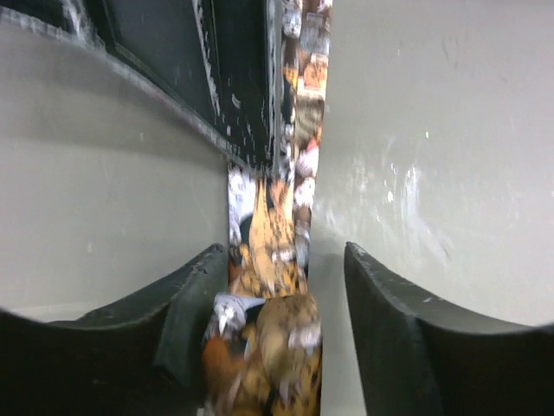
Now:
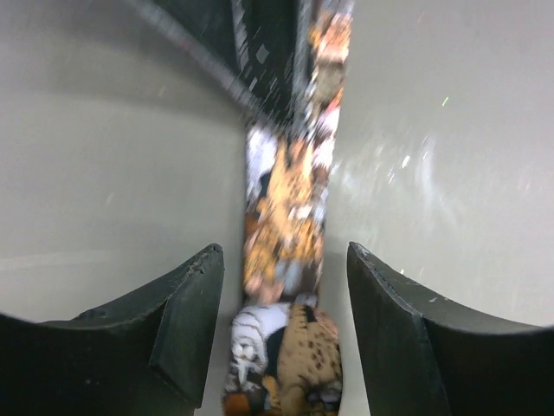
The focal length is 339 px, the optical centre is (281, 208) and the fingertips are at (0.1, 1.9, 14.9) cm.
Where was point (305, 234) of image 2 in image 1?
[288, 277]
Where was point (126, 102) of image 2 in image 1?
[108, 149]
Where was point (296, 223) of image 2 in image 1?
[279, 265]
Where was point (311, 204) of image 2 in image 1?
[293, 248]
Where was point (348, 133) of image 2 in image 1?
[329, 171]
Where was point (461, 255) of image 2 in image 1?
[452, 290]
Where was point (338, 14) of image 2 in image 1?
[313, 55]
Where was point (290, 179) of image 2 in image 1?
[272, 221]
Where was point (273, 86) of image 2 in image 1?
[247, 132]
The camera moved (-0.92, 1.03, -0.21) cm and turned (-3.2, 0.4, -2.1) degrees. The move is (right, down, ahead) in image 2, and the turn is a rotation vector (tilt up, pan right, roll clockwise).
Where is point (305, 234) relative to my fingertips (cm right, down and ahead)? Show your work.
In image 1: (288, 277)
Lens distortion: small
With the camera's turn undone = (288, 277) rotated by (3.2, -0.4, 2.1) degrees = (283, 258)
Parallax in y = 258 - 234 = 24 px
Pixels from centre = 258 - 208 = 50 px
Depth = (focal length * move down - pixels from centre * move ahead) / parallax = (339 * 1.03 - 50 * (-0.21)) / 24 = (349.17 - (-10.5)) / 24 = 359.67 / 24 = 15.0 cm
Right of the camera = (x - centre x) * depth / focal length = (305 - 281) * 15.0 / 339 = 1.1 cm
Down from the camera = (y - centre y) * depth / focal length = (234 - 208) * 15.0 / 339 = 1.2 cm
From the fingertips = (right, down, depth) - fingertips = (1.1, 1.2, 15.0) - (0.1, 1.9, 14.9) = (1.0, -0.7, 0.1) cm
Would the fingertips close on that exact spot? maybe
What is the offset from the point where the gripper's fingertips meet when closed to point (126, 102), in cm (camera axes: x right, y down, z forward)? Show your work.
In image 1: (108, 149)
Lens distortion: small
With the camera's turn undone = (108, 149) rotated by (3.2, -0.4, 2.1) degrees = (106, 123)
Parallax in y = 123 - 102 = 21 px
Pixels from centre = 123 - 208 = -85 px
Depth = (focal length * move down - pixels from centre * move ahead) / parallax = (339 * 1.03 - (-85) * (-0.21)) / 21 = (349.17 - 17.85) / 21 = 331.32 / 21 = 15.8 cm
Right of the camera = (x - centre x) * depth / focal length = (126 - 281) * 15.8 / 339 = -7.2 cm
Down from the camera = (y - centre y) * depth / focal length = (102 - 208) * 15.8 / 339 = -4.9 cm
From the fingertips = (right, down, depth) - fingertips = (-7.2, -4.9, 15.8) - (0.1, 1.9, 14.9) = (-7.3, -6.8, 0.9) cm
Would the fingertips close on that exact spot? no
